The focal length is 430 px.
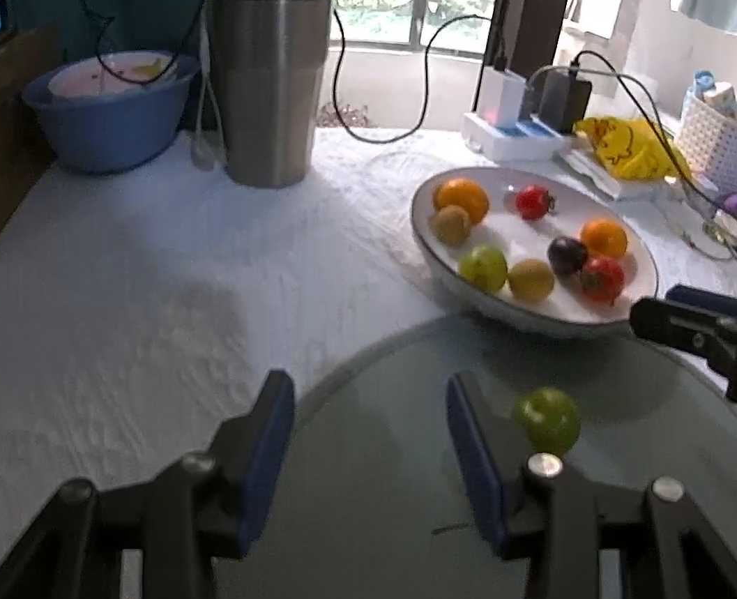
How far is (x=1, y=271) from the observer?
0.697 feet

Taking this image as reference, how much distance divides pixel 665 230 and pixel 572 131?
0.505 ft

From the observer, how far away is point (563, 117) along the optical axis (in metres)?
0.396

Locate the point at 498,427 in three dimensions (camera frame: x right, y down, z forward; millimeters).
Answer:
(30, 30, 94)

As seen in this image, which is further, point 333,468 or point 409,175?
point 409,175

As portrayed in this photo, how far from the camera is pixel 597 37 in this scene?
63.07 inches

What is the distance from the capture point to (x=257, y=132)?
282mm

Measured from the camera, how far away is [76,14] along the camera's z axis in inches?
11.78

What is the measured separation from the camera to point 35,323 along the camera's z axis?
0.192 meters

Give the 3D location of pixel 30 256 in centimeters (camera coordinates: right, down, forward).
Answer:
(-23.6, -2.6, 22.8)

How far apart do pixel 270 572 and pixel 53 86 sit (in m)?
0.368

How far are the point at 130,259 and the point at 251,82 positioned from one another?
0.466ft

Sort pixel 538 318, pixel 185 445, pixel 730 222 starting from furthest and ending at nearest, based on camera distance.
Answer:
pixel 730 222, pixel 538 318, pixel 185 445

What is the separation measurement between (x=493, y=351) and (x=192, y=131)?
349 mm

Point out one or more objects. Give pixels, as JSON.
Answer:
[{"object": "glass plate", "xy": [370, 595]}]

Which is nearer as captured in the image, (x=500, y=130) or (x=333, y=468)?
(x=333, y=468)

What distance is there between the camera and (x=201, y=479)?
0.073 metres

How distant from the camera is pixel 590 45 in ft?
5.400
